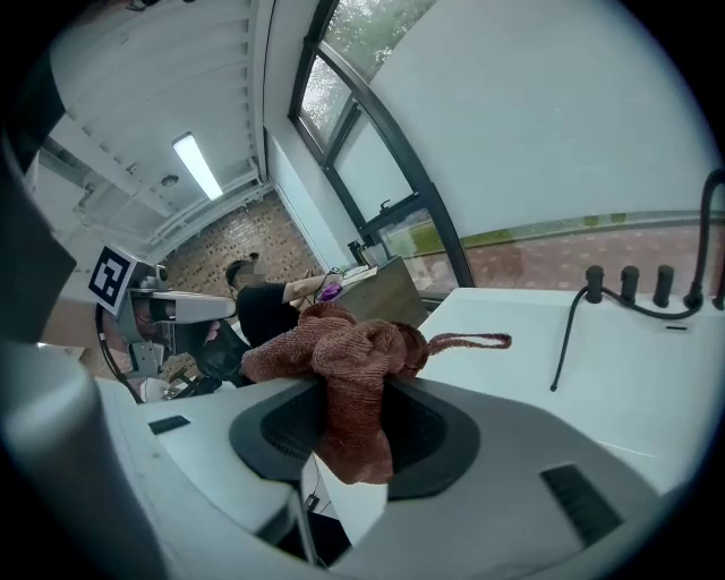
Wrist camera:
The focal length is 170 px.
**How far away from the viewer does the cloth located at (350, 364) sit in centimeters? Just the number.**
8.0

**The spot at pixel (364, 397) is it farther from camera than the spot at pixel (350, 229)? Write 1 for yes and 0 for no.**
0

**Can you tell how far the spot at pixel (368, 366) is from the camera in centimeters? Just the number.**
8.1

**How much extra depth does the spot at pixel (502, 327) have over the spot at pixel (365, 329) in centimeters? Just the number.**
38.2

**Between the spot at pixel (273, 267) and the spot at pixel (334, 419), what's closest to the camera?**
spot at pixel (334, 419)

